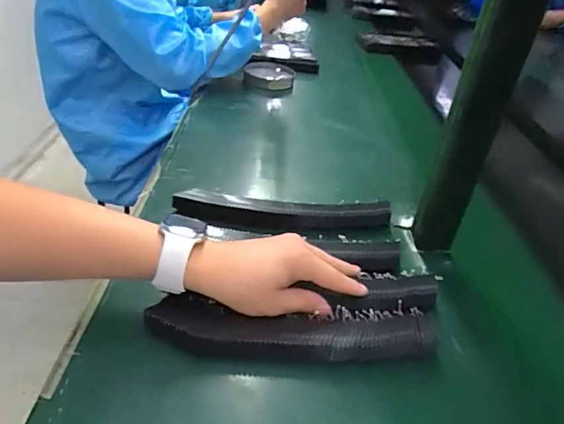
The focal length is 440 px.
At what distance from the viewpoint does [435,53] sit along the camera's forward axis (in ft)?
4.045

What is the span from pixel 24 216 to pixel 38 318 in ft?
3.579

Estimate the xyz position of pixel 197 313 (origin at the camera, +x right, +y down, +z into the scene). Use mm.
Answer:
(-75, 89, 393)

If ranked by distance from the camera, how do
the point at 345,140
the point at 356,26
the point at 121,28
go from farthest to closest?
the point at 356,26 > the point at 121,28 > the point at 345,140

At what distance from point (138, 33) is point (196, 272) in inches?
24.98

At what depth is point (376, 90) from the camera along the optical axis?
3.210 feet

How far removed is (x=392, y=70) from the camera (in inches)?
41.68

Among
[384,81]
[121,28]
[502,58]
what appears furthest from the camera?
[384,81]

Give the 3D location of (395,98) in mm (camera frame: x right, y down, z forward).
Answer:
(242, -242, 943)

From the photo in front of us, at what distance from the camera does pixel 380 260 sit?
49.6 cm

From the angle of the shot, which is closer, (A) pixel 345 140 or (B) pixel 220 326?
(B) pixel 220 326

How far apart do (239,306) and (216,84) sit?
0.666m

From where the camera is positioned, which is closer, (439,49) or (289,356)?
(289,356)

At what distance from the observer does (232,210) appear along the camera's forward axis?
0.533 metres

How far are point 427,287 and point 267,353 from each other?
0.620 ft

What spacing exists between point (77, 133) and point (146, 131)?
15.2 centimetres

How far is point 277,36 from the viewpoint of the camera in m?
1.284

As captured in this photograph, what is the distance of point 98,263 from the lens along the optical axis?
37.1 centimetres

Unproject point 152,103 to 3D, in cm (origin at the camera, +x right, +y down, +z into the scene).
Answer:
(-29.3, -24.5, 100.3)

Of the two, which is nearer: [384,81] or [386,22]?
[384,81]

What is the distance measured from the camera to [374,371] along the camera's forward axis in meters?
0.394

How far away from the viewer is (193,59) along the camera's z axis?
2.945 feet

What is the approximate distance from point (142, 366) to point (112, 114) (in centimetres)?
77.3
